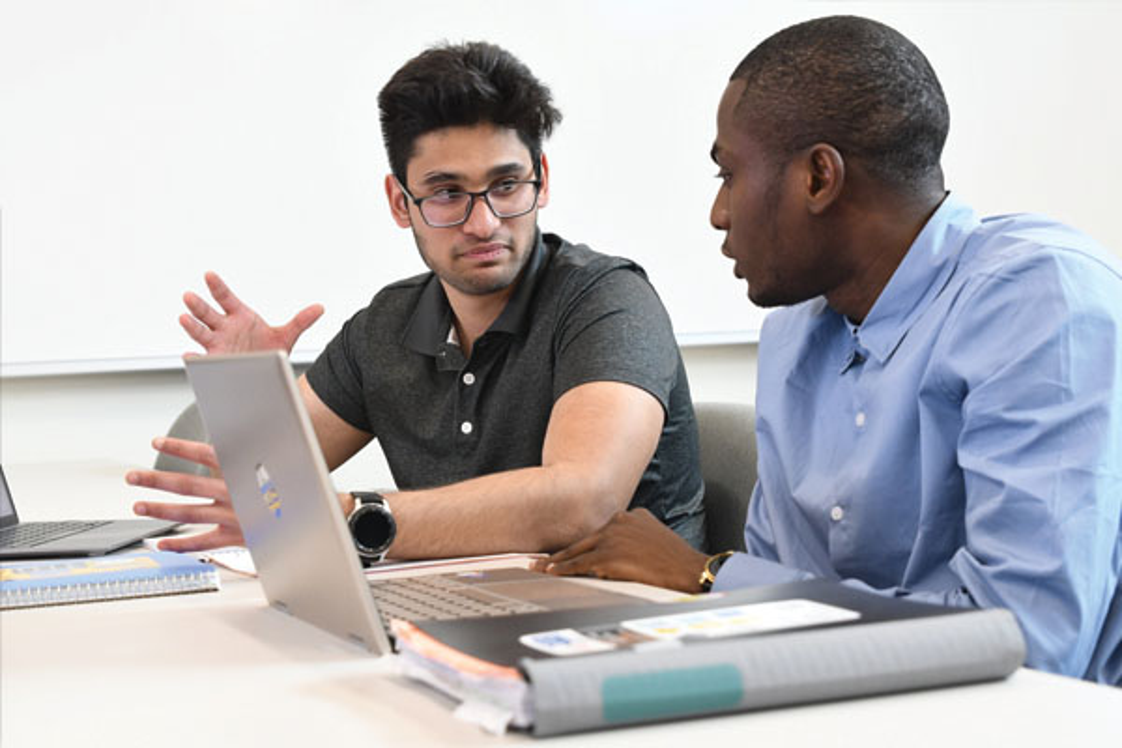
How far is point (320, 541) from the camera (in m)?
1.95
